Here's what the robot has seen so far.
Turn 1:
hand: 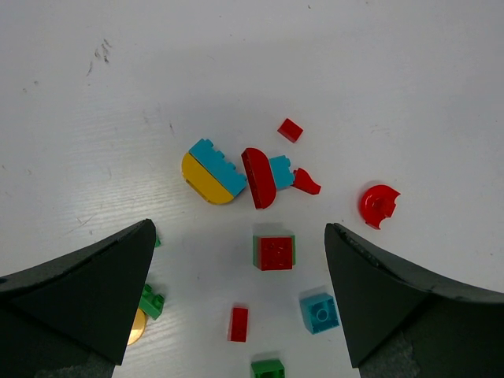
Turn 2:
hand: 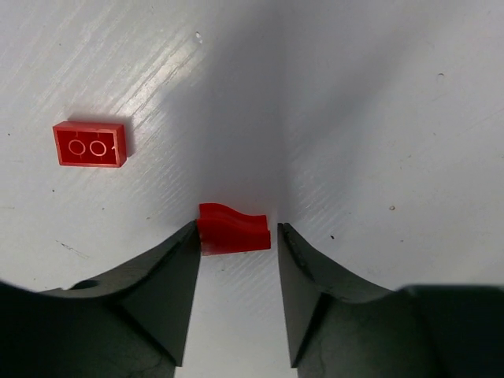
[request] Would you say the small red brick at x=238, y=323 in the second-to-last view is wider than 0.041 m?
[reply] No
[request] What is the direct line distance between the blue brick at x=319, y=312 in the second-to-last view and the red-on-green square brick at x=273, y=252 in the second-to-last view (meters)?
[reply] 0.089 m
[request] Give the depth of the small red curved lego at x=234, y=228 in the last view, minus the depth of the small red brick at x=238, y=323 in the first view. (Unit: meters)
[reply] -0.175 m
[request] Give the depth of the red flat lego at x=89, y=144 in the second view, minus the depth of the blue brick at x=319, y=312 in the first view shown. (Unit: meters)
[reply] -0.206 m
